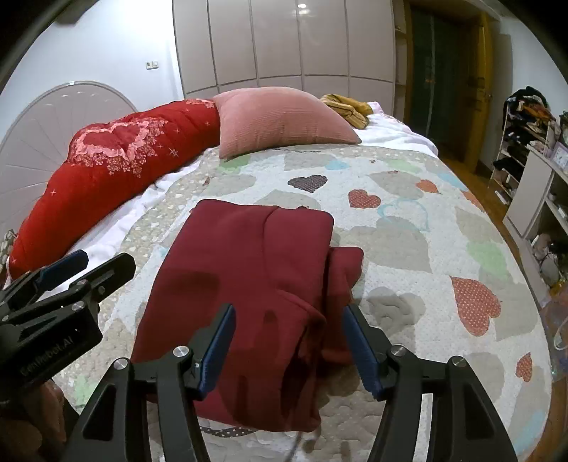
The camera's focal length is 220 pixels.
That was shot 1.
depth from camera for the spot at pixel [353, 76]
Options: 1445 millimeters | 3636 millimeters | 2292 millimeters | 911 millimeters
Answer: 1445 millimeters
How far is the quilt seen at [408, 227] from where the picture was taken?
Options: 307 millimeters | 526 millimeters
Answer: 307 millimeters
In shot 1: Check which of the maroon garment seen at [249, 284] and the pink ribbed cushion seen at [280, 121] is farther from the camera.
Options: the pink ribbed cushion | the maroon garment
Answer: the pink ribbed cushion
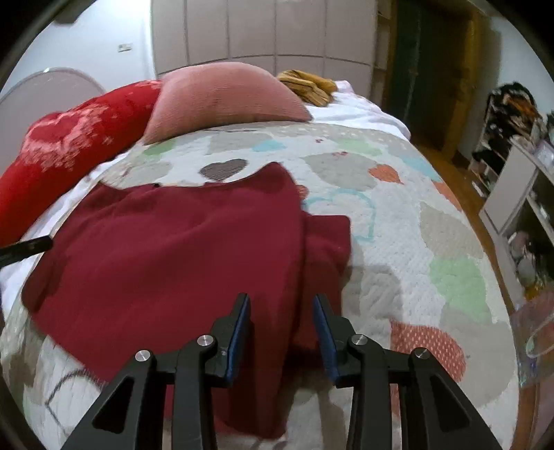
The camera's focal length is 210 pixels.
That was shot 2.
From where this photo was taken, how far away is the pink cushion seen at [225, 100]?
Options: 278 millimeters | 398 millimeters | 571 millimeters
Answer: 398 millimeters
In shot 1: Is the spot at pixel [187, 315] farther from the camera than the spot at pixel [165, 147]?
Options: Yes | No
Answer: No
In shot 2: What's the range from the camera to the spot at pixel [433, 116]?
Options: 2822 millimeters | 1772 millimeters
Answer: 1772 millimeters
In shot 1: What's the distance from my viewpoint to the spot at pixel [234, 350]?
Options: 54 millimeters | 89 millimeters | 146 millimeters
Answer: 146 millimeters
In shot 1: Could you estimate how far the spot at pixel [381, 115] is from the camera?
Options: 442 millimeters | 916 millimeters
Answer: 916 millimeters
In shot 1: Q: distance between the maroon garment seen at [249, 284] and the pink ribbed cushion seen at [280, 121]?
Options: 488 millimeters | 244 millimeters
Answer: 488 millimeters
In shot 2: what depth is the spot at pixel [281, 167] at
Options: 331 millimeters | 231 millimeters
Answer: 231 millimeters
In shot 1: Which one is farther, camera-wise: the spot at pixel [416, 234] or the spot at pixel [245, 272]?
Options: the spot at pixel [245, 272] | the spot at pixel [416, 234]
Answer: the spot at pixel [416, 234]
